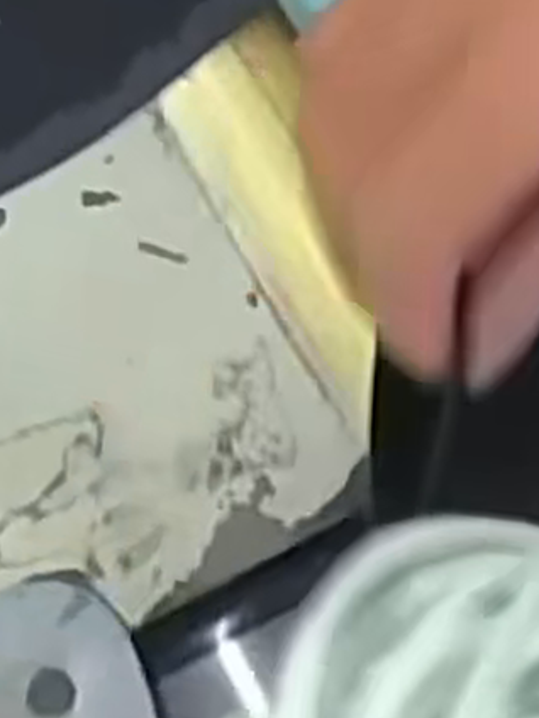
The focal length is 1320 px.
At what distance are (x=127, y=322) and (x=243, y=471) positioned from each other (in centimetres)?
3.8

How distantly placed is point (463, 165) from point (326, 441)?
3.21 inches

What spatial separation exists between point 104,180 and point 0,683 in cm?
10.4

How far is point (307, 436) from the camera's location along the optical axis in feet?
0.896

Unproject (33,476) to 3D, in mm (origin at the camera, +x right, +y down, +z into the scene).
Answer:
(-47, 24, 265)

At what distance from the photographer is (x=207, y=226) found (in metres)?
0.281

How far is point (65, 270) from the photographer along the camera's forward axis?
0.904ft

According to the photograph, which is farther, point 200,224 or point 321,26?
point 200,224

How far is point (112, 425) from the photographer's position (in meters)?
0.269

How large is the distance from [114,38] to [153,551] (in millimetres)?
112

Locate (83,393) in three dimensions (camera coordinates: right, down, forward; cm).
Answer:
(-3.8, 0.7, 26.9)

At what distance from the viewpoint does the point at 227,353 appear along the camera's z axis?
0.275m

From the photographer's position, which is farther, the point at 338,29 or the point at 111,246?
the point at 111,246

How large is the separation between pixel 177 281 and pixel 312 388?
1.40 inches

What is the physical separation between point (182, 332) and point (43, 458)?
38 millimetres

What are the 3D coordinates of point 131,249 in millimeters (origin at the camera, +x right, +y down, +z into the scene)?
(-29, -23, 278)

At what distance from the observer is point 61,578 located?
0.856 feet

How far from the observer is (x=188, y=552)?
10.43 inches

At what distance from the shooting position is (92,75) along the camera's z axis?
28.5 cm

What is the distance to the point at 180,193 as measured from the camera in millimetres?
282
